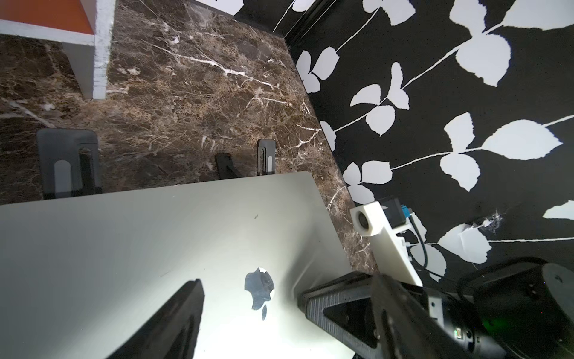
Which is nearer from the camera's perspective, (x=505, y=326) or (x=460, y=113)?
(x=505, y=326)

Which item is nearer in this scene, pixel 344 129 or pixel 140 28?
pixel 140 28

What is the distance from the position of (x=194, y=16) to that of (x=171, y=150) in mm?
290

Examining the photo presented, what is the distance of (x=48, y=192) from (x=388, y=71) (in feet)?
2.16

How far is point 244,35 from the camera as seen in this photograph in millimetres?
498

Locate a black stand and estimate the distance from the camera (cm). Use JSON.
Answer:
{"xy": [265, 156], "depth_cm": 26.4}

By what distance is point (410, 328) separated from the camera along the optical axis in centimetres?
6.9

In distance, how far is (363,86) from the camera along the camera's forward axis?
588 mm

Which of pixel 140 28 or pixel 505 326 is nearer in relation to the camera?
pixel 505 326

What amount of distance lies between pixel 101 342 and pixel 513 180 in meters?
0.69

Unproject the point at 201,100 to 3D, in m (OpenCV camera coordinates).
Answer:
(-0.141, -0.122, 0.353)

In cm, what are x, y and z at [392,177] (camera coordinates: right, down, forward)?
(32.6, 0.9, 59.0)

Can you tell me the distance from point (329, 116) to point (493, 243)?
0.52 m

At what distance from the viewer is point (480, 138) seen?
1.490 ft

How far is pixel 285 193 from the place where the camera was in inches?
10.24

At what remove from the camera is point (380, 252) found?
0.677ft

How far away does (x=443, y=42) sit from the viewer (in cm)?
46.0

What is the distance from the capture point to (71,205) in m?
0.13
